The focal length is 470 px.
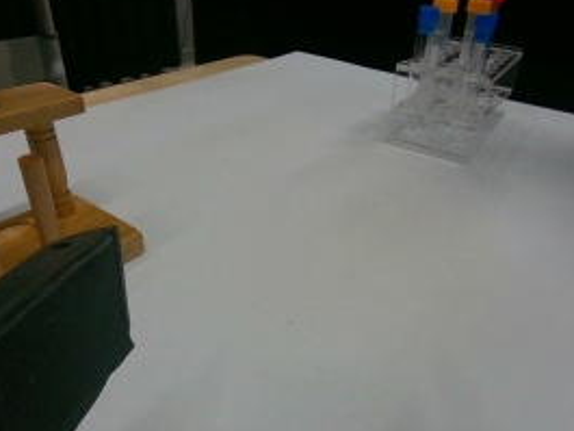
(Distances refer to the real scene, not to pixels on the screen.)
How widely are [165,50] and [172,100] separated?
7.669ft

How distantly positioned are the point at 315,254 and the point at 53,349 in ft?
0.727

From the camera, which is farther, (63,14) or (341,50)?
(63,14)

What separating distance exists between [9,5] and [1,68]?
0.299 m

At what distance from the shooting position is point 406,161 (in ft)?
1.323

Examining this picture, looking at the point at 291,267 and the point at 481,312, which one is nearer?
the point at 481,312

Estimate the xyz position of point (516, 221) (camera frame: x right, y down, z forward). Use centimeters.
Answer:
(16.3, 0.5, 32.4)

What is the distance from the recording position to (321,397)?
0.644ft

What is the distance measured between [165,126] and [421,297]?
294 mm

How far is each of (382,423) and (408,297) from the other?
0.082m

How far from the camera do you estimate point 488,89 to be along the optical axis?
0.389 metres

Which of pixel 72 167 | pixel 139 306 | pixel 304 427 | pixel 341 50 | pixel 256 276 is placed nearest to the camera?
pixel 304 427

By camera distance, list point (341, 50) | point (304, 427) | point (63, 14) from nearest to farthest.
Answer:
point (304, 427) < point (341, 50) < point (63, 14)

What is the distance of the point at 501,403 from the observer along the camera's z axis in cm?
19.6

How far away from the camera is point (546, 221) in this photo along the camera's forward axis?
326mm

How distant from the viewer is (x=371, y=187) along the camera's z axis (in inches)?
14.14

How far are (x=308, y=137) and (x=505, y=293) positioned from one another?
0.240 metres

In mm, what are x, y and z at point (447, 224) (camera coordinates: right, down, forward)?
(111, 6, 318)

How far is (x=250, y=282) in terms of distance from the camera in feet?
0.848

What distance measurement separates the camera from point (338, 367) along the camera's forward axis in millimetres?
210

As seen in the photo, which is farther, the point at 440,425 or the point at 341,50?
the point at 341,50

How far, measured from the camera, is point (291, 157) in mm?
401

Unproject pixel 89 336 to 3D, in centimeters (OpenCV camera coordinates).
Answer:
(-3.1, 1.9, 7.6)
